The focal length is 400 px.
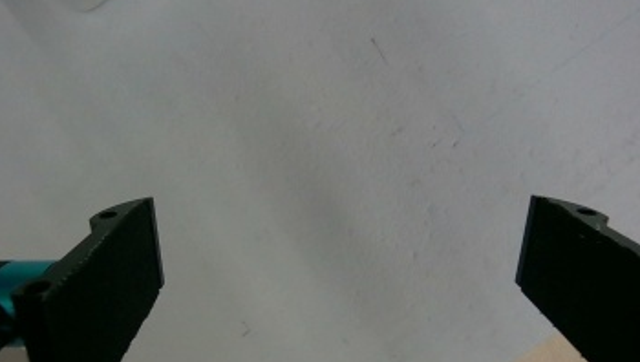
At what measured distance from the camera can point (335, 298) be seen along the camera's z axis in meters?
0.206

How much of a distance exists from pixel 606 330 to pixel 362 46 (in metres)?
0.151

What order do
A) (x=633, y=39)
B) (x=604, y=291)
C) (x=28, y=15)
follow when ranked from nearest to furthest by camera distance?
(x=604, y=291) → (x=28, y=15) → (x=633, y=39)

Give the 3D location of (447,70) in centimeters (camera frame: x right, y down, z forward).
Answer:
(6.1, -5.3, 19.7)

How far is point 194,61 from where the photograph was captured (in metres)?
0.185

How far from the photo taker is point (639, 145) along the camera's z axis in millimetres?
211

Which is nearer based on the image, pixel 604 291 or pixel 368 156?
pixel 604 291

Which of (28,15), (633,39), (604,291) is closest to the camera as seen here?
(604,291)

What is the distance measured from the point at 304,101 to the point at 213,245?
0.085m

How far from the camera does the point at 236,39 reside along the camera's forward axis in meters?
0.186

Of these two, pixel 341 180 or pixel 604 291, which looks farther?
pixel 341 180

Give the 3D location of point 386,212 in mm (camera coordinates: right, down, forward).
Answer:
(33, 16, 203)

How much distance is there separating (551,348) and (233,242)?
0.182m

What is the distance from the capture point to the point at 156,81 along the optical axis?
0.606 ft

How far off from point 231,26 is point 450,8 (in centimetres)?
10.4

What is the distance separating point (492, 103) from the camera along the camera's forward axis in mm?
201

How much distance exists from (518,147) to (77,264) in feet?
0.659

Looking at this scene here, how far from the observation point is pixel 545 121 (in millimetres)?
205

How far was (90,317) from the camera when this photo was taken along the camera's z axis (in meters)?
0.067

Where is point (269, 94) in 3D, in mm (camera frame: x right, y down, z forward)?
(-24, -42, 190)

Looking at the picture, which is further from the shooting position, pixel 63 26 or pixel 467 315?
pixel 467 315

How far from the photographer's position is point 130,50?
0.182 m

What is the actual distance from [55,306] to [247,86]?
0.146 m
